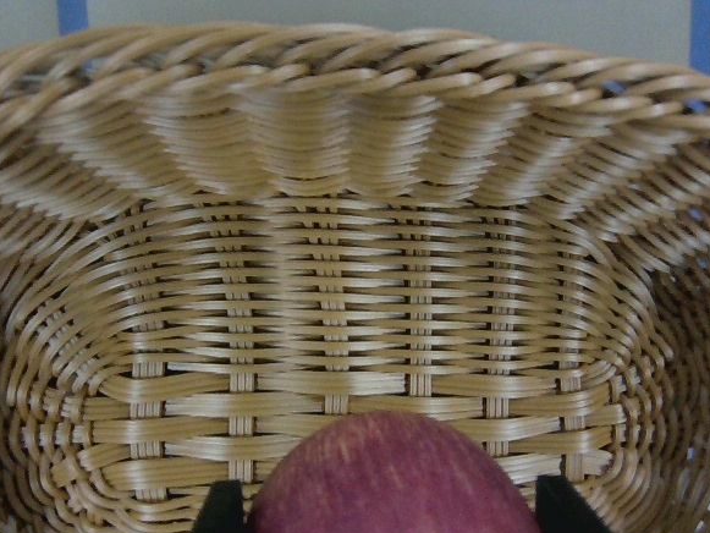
Query: To point the jaws dead-on at the basket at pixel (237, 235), how much should they move horizontally and vertically in the tool frame? [millimeters] Tell me briefly.
Result: Just 49 mm left and 73 mm up.
Query: What's the distance from the claw tips to the red apple? [millimeters] Tell me briefly.
Result: 25 mm, roughly.
Query: How much further along its pointing direction must the tool tip go to reach the level of the basket? [millimeters] Tell me briefly.
Result: 44 mm forward.
